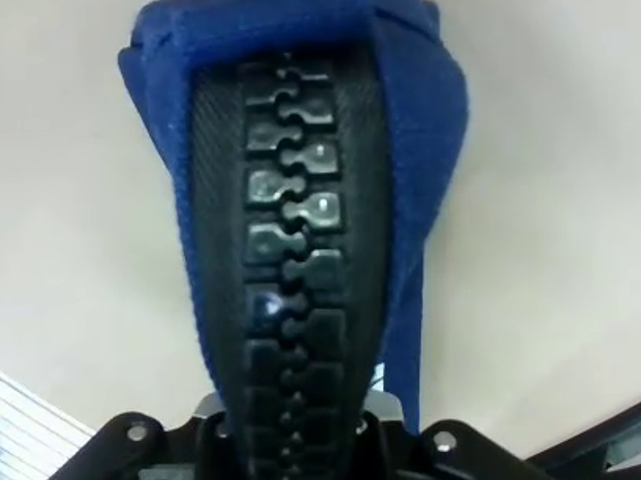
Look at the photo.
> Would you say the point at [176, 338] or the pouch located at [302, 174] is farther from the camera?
the point at [176, 338]
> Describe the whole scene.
A blue fabric item, which looks like a pouch, fills the middle of the view, with a chunky black zipper running down it. Black gripper parts with metal screws are at the bottom edge, and the background is a plain, pale surface with some white ridged material in the lower left corner.
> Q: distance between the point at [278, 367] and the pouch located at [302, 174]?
1.1 in
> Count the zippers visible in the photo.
There is one zipper visible.
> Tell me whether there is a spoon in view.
No, there is no spoon in view.
